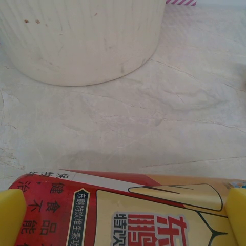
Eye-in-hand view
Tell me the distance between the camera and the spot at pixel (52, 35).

Approximately 18.4cm.

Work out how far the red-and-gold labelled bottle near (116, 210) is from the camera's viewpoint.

Looks like 9.3cm.

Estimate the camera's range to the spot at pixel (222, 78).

About 24.5cm from the camera.

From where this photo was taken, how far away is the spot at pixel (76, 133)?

The camera is 19.9cm from the spot at pixel (76, 133).

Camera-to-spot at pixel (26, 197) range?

Around 9.9cm.

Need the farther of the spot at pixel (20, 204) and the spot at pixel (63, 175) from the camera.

That's the spot at pixel (63, 175).

